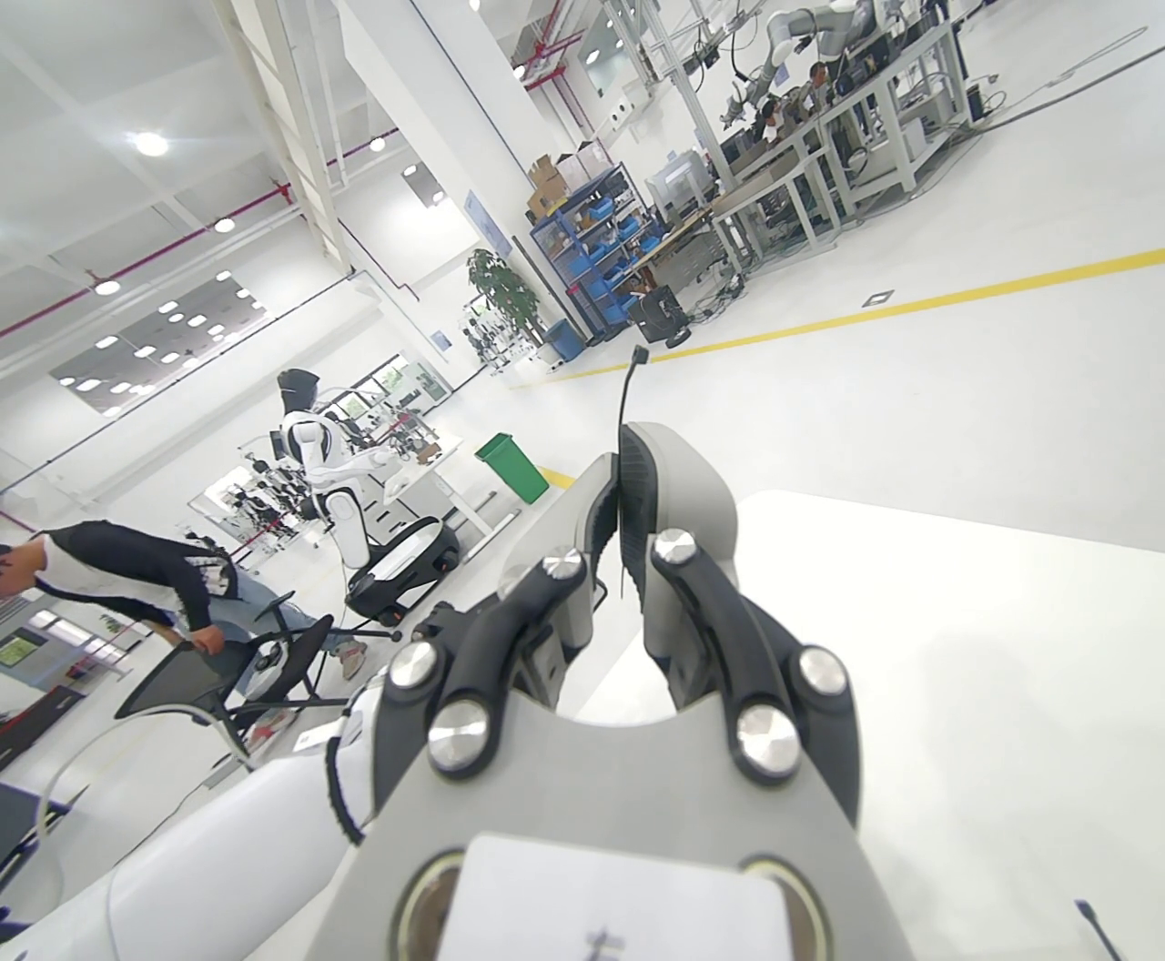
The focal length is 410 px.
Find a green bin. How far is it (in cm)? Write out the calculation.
Position in the image: (503, 455)
Edge pixels: (488, 441), (541, 494)
Apparent size = √((541 - 488)² + (494 - 441)²) = 75 px
Real size ≈ 48.2 cm
Distance from the camera = focal length · real size / apparent size = 410 · 48.2 / 75 = 263.5 cm
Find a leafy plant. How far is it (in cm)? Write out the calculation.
Position in the image: (491, 275)
Edge pixels: (470, 257), (536, 323)
Apparent size = √((536 - 470)² + (323 - 257)²) = 93 px
Real size ≈ 120.4 cm
Distance from the camera = focal length · real size / apparent size = 410 · 120.4 / 93 = 530.8 cm
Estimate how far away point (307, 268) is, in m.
6.241
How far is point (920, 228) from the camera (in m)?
2.468
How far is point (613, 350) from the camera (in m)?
4.639
